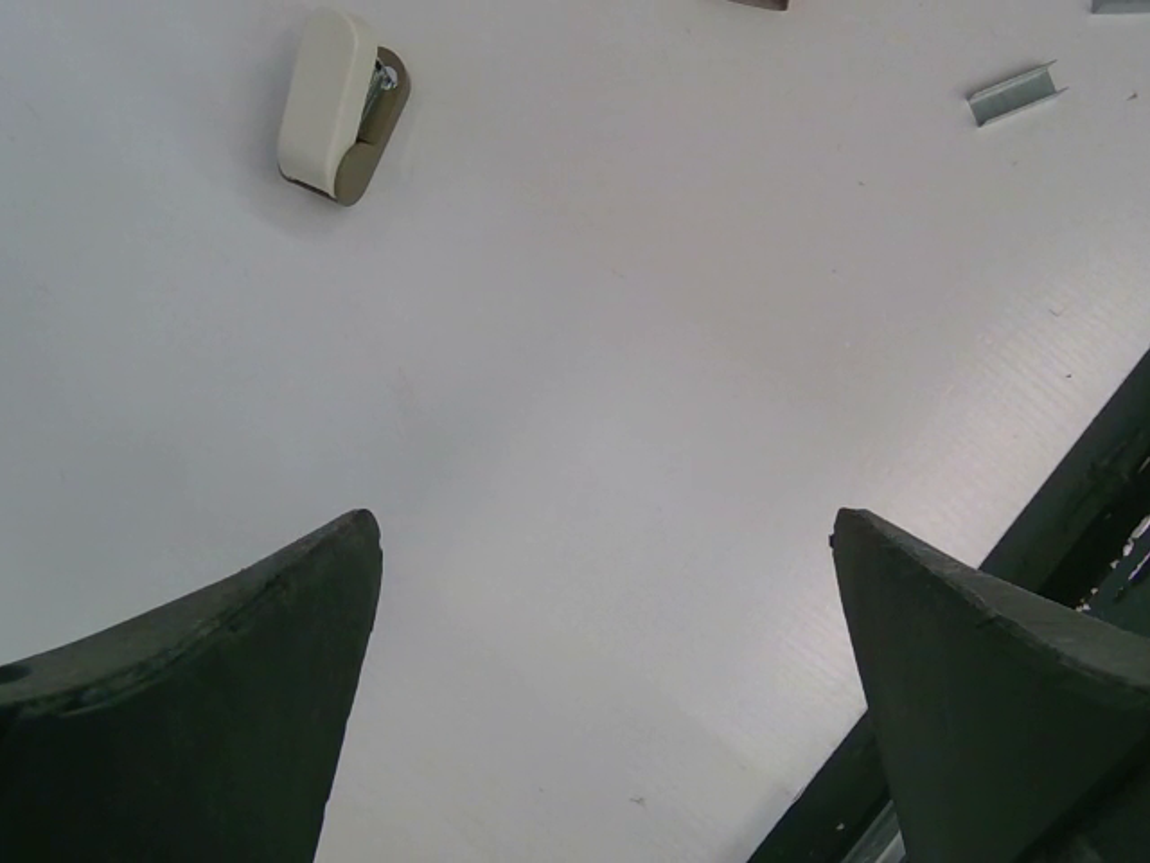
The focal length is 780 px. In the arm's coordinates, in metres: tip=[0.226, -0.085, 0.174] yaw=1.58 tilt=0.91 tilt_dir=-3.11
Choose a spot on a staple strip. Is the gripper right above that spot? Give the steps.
Staple strip: pixel (1014, 94)
Spot straight below the gripper: (622, 492)
Offset right in the picture ≈ 0.163 m
Offset up in the picture ≈ 0.164 m
Picture right, in the arm's axes = (cos(yaw), sin(yaw)) = (cos(1.58), sin(1.58)) = (-0.009, 1.000)
Picture up, in the arm's axes = (-sin(yaw), cos(yaw)) = (-1.000, -0.009)
Move = offset right × picture right + offset up × picture up = 0.163 × (-0.009, 1.000) + 0.164 × (-1.000, -0.009) = (-0.165, 0.162) m
New position = tip + move = (0.226, -0.085) + (-0.165, 0.162) = (0.061, 0.077) m
Length of the move = √((-0.165)² + 0.162²) = 0.231 m
Lined up (within 0.02 m)? 0.231 ≥ 0.02, so no
